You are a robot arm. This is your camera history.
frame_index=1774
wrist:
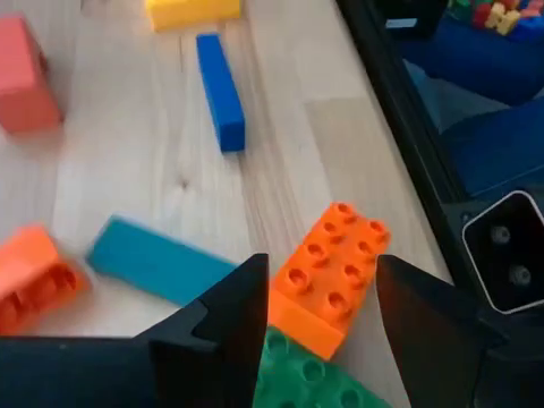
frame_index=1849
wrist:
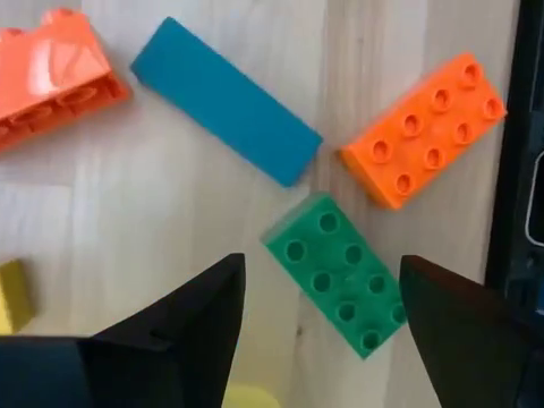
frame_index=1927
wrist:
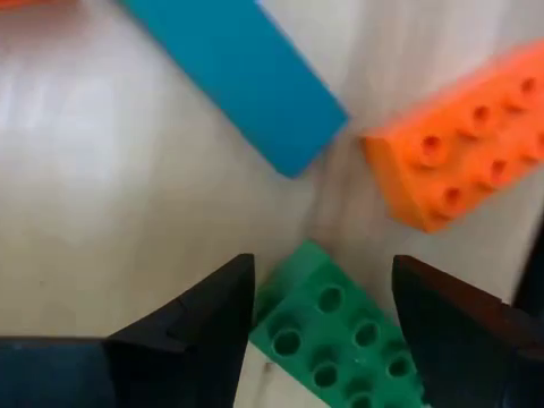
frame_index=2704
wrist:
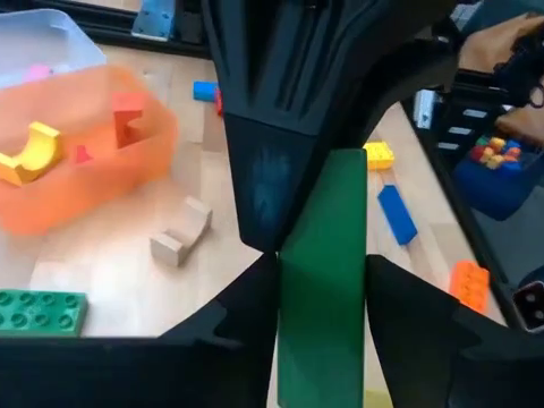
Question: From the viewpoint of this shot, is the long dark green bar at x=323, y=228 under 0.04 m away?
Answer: No.

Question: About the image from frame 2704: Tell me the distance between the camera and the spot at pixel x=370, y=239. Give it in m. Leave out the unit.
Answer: 0.421

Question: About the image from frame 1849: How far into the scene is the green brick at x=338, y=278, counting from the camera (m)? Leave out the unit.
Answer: 0.139

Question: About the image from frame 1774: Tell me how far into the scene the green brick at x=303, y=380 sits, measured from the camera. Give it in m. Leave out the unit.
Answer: 0.126

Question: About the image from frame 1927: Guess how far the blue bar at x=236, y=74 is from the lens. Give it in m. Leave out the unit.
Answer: 0.090

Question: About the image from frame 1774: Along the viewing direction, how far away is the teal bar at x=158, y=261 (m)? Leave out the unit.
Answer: 0.159

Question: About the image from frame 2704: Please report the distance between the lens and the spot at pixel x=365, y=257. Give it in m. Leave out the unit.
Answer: 0.098

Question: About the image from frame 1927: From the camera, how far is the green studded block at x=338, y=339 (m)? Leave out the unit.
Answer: 0.103

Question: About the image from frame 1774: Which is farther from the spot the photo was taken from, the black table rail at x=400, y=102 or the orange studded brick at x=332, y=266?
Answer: black table rail

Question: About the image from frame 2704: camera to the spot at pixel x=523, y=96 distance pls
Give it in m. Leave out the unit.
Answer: 0.698

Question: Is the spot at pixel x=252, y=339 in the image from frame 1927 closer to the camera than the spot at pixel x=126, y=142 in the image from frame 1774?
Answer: Yes.

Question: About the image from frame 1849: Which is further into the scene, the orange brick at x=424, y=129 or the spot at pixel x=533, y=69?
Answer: spot at pixel x=533, y=69

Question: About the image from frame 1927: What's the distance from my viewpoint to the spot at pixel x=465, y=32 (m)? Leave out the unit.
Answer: 0.115

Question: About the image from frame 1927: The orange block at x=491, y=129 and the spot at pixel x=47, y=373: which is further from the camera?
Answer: orange block at x=491, y=129

